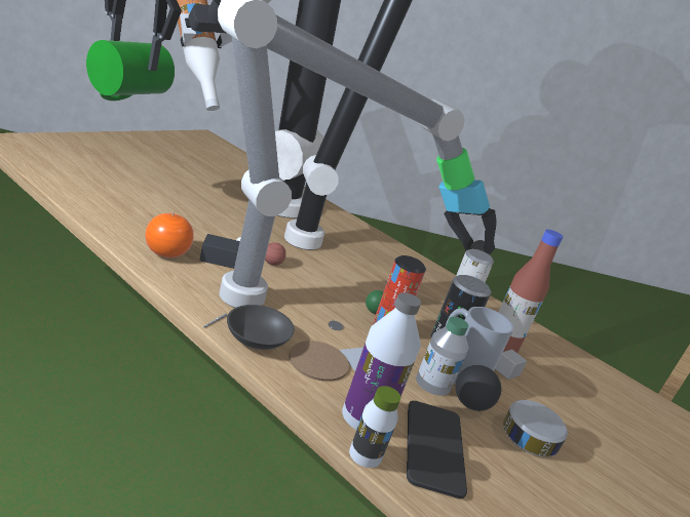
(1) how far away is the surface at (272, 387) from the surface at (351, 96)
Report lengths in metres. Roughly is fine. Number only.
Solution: 0.57
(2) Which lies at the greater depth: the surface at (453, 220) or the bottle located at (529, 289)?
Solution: surface at (453, 220)
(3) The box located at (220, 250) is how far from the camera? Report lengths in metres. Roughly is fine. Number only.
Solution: 1.05
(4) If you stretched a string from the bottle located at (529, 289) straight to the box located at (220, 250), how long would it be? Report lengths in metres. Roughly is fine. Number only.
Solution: 0.54
